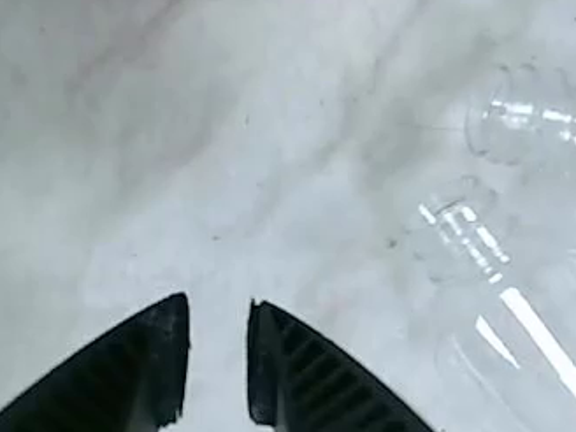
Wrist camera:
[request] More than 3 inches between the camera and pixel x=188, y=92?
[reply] yep
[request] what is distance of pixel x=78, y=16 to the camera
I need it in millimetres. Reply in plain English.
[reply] From the viewpoint of this photo, pixel x=78, y=16 is 163 millimetres away.
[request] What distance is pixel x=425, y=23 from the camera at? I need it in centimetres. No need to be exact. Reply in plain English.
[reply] Looking through the camera, pixel x=425, y=23 is about 18 centimetres away.
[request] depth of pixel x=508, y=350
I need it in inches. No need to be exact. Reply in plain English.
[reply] The estimated depth of pixel x=508, y=350 from the camera is 7 inches.
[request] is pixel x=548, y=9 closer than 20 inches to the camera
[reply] yep
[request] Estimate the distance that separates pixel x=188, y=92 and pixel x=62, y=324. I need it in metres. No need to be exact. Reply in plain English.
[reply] Going straight from pixel x=188, y=92 to pixel x=62, y=324 covers 0.06 metres.
